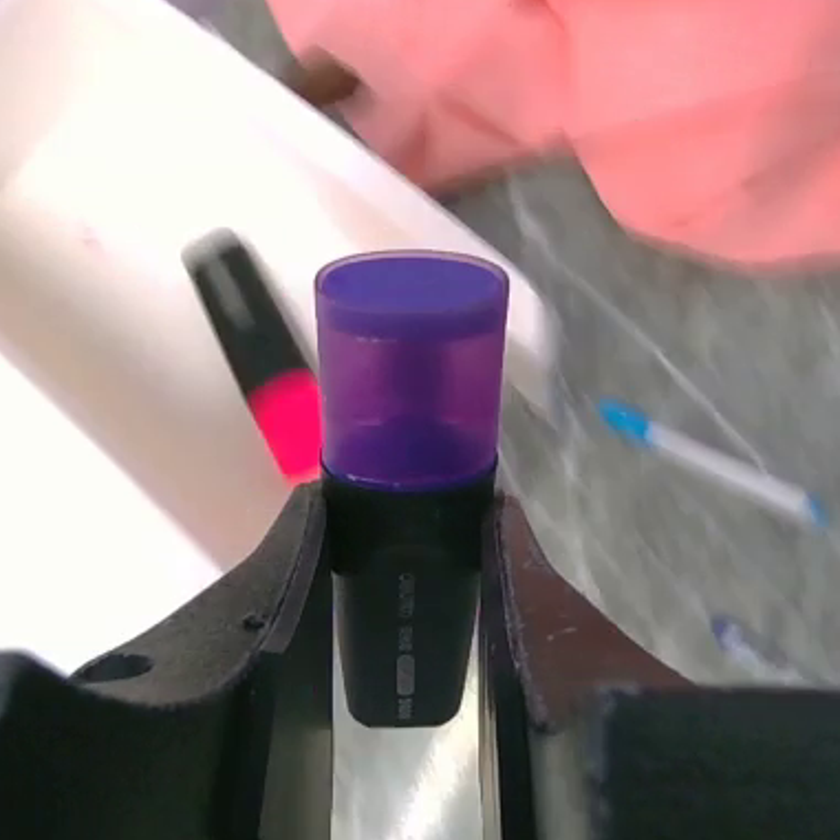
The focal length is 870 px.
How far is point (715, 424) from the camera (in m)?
0.461
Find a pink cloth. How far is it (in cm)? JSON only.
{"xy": [658, 27], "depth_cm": 47.5}
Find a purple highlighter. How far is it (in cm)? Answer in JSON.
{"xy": [411, 325], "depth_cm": 11.6}
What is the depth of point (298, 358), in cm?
32.1
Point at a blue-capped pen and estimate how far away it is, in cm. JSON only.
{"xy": [790, 501], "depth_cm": 44.6}
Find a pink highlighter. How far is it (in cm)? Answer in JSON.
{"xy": [261, 347], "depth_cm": 32.4}
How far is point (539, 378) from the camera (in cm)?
28.0
